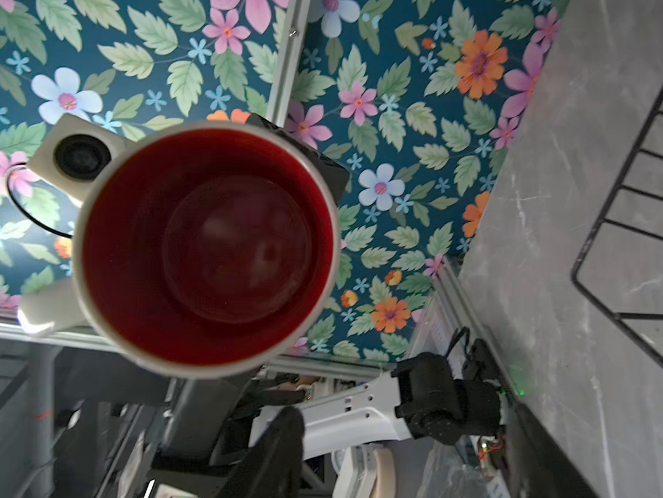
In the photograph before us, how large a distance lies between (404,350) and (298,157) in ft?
2.655

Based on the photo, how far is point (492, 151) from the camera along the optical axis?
661mm

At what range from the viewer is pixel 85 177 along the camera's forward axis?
211 millimetres

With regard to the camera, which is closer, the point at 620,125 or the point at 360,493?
the point at 620,125

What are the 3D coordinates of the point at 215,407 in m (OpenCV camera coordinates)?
(-0.107, 0.142, 0.407)

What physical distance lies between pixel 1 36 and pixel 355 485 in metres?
0.913

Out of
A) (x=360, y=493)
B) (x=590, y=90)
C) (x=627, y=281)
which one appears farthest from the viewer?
(x=360, y=493)

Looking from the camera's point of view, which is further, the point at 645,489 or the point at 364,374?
the point at 364,374

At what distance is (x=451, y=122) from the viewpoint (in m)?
0.637

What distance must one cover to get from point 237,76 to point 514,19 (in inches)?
18.58

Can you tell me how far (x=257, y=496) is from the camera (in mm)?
76

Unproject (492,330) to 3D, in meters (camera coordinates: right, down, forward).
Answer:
(0.251, 0.117, 0.550)

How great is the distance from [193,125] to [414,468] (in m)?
0.739

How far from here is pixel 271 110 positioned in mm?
596

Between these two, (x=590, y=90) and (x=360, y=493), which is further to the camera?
(x=360, y=493)

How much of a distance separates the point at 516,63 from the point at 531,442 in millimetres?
682

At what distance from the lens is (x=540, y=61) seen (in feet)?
1.910

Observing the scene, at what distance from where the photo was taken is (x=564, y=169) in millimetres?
441

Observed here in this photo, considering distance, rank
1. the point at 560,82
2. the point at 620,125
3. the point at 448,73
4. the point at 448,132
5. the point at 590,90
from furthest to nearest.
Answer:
the point at 448,132 > the point at 448,73 > the point at 560,82 > the point at 590,90 > the point at 620,125

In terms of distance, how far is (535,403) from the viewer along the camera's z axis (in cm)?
43.8

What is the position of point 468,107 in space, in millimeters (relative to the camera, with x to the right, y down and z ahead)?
(251, -242, 624)

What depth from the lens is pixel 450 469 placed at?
592mm

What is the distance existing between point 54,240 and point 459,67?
756 millimetres
